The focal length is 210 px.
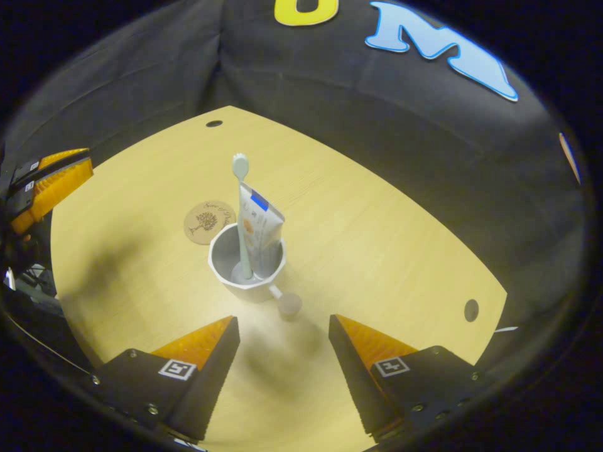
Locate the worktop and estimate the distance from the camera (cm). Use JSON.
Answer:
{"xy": [397, 251], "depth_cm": 32.5}

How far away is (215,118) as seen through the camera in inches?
21.85

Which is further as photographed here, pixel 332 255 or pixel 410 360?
pixel 332 255

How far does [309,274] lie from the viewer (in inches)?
11.34

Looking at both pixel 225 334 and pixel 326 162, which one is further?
pixel 326 162

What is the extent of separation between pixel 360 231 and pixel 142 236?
39.8 centimetres

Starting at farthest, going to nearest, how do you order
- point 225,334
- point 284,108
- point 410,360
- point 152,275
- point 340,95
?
point 284,108, point 340,95, point 152,275, point 225,334, point 410,360

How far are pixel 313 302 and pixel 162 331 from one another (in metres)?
0.23

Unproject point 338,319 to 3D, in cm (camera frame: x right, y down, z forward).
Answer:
(2.9, 7.9, 13.4)

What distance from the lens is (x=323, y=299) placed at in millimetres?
265

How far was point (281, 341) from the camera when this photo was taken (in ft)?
0.73

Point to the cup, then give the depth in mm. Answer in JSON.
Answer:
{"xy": [249, 267], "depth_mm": 239}

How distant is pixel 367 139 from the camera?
0.44 meters

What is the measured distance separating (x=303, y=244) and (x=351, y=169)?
0.25 meters

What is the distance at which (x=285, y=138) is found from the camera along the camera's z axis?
1.645ft

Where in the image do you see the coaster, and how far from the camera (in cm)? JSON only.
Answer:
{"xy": [208, 221], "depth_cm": 32.1}

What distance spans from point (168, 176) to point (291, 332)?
435 mm

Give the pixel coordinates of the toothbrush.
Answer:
[240, 207]

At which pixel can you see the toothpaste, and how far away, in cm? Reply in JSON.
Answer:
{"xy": [259, 229], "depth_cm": 15.5}

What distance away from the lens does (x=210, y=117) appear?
1.843ft

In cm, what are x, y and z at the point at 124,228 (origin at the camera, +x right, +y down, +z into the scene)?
(-34.8, 0.3, 28.2)

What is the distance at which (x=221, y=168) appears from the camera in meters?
0.40
